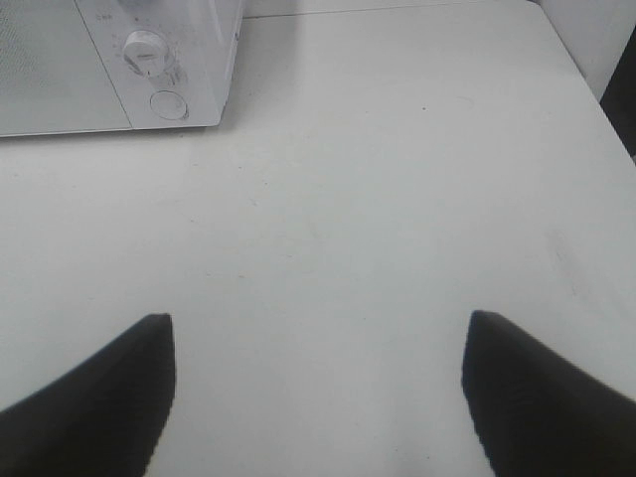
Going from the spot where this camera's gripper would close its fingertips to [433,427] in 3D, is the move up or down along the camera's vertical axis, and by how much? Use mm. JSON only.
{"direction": "down", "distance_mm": 107}

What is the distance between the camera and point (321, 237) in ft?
1.44

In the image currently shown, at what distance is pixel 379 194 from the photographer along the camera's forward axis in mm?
466

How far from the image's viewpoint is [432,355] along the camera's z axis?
36.3cm

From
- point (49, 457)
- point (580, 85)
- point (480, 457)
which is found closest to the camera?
point (49, 457)

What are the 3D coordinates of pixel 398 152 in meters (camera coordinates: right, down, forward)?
(0.081, -0.067, 0.500)

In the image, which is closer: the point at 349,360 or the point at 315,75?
the point at 349,360

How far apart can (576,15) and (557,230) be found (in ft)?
0.98

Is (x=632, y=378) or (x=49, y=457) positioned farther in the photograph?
(x=632, y=378)

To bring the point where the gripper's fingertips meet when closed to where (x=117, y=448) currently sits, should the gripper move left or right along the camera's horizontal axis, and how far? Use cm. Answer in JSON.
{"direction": "left", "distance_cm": 3.6}

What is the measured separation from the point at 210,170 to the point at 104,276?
0.471 ft

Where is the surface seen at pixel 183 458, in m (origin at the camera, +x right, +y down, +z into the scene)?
(-0.088, 0.157, 0.329)

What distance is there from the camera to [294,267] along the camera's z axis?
418 mm

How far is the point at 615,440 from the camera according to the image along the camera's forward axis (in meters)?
0.07

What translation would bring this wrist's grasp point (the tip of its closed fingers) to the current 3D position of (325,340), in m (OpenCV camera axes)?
(0.005, 0.060, 0.254)

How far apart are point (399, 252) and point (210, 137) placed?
24.6 centimetres

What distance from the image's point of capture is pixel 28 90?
48.6 centimetres

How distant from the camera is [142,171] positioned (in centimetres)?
50.6

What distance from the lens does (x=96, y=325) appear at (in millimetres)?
396

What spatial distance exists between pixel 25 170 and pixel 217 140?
0.20m

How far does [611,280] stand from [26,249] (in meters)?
0.50

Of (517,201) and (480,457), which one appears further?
(517,201)

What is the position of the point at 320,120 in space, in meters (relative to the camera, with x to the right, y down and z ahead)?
(0.002, -0.107, 0.540)

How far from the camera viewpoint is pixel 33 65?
464 millimetres

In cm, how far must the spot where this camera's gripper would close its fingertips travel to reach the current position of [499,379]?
4.1

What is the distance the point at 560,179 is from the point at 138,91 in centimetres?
41.1

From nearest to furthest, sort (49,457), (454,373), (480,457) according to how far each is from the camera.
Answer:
1. (49,457)
2. (480,457)
3. (454,373)
